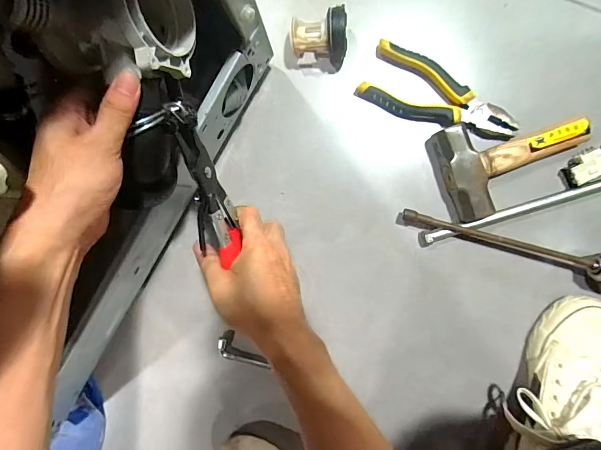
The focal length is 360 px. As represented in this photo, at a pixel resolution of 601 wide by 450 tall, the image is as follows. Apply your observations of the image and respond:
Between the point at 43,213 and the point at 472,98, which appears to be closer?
the point at 43,213

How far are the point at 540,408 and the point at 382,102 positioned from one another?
388 millimetres

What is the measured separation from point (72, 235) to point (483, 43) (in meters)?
0.480

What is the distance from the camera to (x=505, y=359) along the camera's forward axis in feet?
1.493

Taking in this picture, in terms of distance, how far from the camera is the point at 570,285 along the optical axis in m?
0.442

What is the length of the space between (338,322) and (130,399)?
304 millimetres

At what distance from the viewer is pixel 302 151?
1.503ft

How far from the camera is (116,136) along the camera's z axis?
0.241 m

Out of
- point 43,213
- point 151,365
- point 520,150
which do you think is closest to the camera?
point 43,213

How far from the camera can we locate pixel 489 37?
0.435 metres

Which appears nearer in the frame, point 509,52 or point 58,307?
point 58,307

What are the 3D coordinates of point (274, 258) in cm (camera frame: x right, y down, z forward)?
(-2.3, 3.0, 31.9)

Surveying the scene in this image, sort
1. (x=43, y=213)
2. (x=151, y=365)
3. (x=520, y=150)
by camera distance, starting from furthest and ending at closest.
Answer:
(x=151, y=365), (x=520, y=150), (x=43, y=213)

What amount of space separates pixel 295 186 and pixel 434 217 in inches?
7.04

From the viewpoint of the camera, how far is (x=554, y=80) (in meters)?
0.433

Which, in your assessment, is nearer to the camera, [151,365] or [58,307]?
[58,307]

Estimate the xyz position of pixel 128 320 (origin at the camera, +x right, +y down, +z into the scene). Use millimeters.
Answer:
(-229, 127, 478)

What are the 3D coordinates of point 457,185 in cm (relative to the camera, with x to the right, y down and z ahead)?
(18.2, -4.6, 41.4)

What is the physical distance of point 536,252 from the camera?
1.413ft

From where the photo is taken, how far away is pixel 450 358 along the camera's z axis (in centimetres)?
46.5

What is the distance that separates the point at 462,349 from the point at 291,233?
0.875 ft

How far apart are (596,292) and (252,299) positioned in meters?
0.425

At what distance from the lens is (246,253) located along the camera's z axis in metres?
0.315
